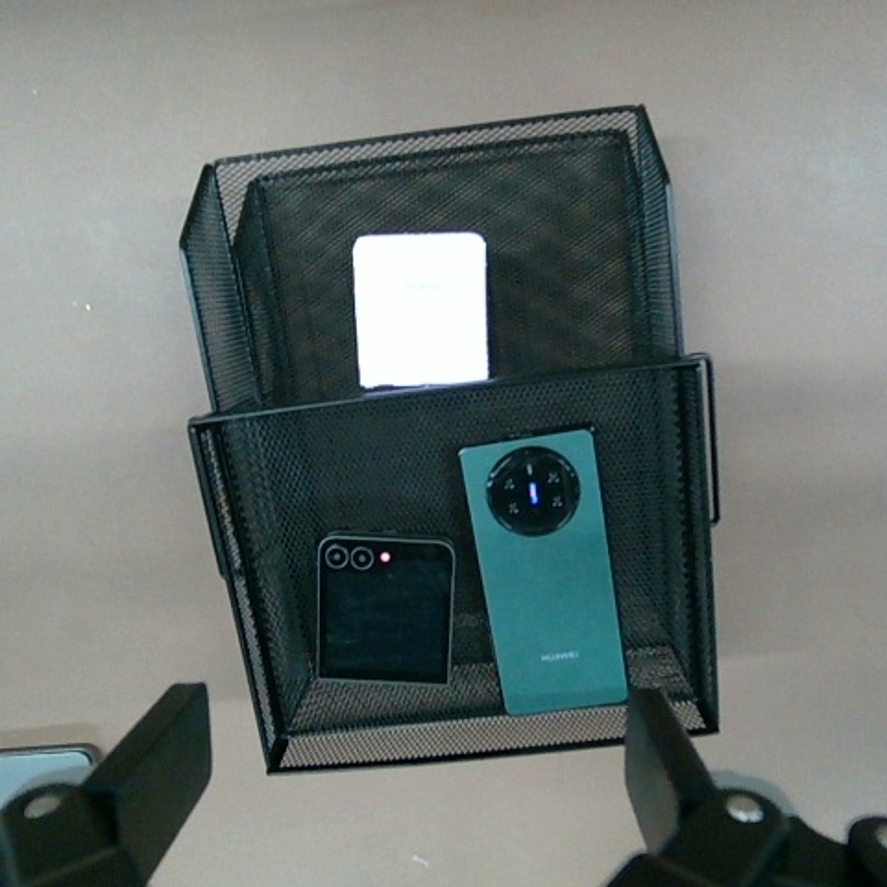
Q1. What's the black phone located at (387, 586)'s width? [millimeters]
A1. 73 mm

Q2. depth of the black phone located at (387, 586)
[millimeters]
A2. 391 mm

